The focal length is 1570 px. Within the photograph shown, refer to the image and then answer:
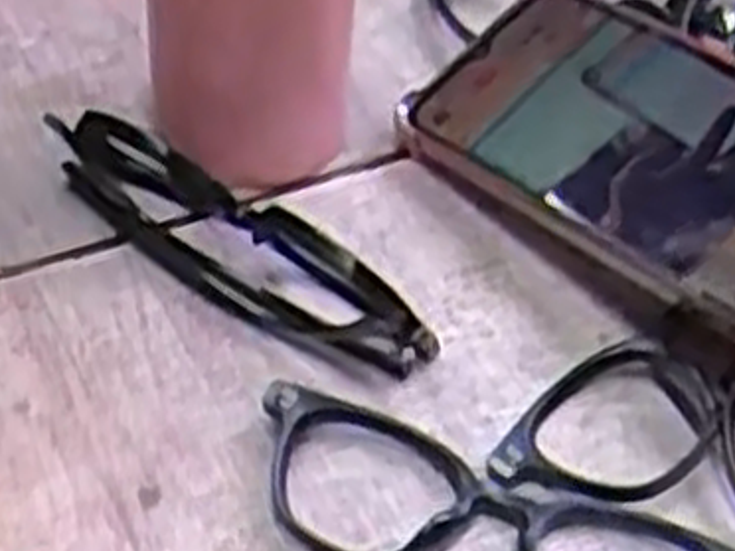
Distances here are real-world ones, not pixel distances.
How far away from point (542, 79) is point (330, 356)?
4.87 inches

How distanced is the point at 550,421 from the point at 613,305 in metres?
0.056

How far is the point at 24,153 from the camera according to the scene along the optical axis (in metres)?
0.518

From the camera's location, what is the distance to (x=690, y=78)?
19.12 inches

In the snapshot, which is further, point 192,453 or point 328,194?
point 328,194

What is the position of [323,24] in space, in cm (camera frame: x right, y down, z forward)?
(-1.4, -7.6, 47.8)

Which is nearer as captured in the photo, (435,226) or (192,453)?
(192,453)

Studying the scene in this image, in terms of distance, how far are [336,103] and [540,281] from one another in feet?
0.281

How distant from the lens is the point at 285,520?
417 millimetres

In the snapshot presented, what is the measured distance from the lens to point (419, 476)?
43.4cm

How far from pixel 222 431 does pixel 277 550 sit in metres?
0.045

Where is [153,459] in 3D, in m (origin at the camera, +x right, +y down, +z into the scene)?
(-0.060, 0.051, 0.435)

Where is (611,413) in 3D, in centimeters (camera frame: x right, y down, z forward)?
(7.0, 4.0, 45.3)

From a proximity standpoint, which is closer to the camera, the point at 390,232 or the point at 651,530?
the point at 651,530

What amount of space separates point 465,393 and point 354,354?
34mm

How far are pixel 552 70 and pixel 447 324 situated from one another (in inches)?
3.98

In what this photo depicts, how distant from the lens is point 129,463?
43.4cm

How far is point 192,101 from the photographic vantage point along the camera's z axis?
0.487 meters

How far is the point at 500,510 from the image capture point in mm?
422

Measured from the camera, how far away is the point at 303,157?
1.671 ft

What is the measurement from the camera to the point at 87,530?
16.29 inches
